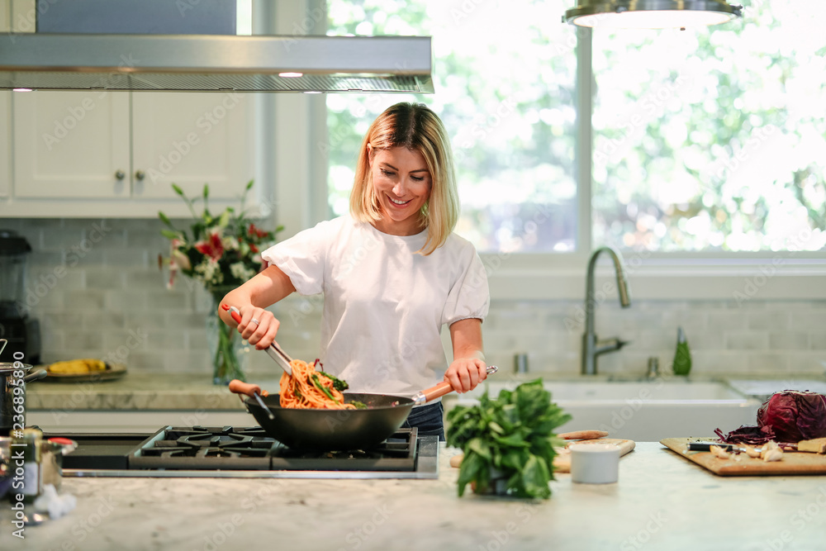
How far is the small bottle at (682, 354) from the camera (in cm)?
333.2
